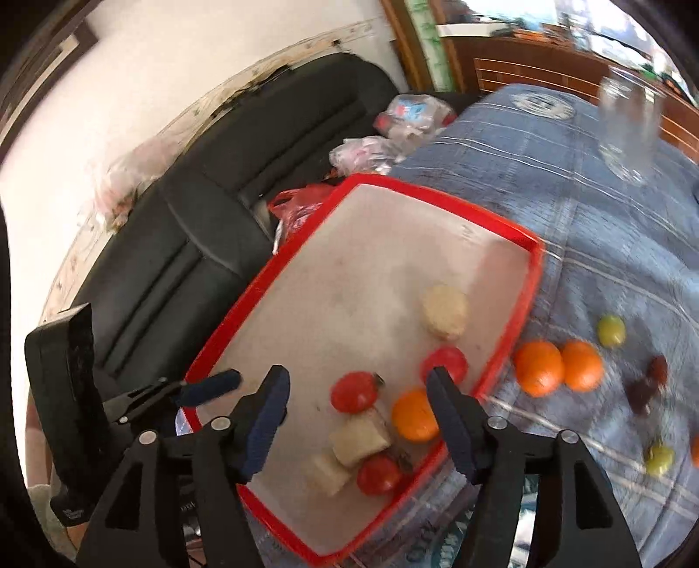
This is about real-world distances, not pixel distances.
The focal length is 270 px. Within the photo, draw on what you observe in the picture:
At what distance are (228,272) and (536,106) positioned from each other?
90.9 centimetres

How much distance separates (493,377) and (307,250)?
202 millimetres

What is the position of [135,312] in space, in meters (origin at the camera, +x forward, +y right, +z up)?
(0.681, -0.748, -0.041)

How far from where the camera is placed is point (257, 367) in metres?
0.23

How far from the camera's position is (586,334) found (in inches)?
5.88

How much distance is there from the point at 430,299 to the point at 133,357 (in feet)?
3.36

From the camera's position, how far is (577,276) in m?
0.17

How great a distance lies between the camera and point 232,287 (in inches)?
31.69

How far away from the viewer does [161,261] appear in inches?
27.00

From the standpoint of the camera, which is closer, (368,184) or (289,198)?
(368,184)

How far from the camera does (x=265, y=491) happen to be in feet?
0.56

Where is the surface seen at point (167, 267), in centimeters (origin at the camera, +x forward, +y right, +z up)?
(70.5, -60.9, 10.5)

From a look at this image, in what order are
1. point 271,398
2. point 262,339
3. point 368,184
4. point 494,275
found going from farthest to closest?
1. point 368,184
2. point 262,339
3. point 494,275
4. point 271,398

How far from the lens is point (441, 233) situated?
0.771ft

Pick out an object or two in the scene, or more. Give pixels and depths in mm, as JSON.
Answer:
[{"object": "red-rimmed white tray", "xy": [531, 280], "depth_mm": 165}]

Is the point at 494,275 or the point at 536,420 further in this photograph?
the point at 494,275

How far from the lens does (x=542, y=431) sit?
0.13 m

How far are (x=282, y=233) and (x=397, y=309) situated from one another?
0.62 m
